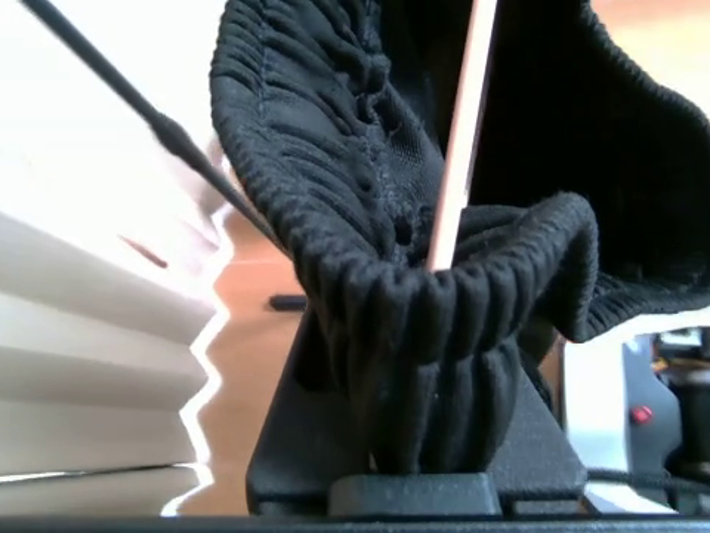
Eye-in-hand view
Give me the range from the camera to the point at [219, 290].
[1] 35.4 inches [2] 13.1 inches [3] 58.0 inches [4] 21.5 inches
[3]
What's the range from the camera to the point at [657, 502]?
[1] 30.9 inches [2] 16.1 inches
[1]
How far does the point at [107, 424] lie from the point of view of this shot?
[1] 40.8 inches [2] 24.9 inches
[1]
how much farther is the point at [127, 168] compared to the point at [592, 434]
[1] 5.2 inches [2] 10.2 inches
[2]
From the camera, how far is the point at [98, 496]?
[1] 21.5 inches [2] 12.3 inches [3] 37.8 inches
[3]
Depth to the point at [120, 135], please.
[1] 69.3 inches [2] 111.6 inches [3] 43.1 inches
[3]
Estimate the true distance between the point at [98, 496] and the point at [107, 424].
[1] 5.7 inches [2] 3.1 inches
[1]
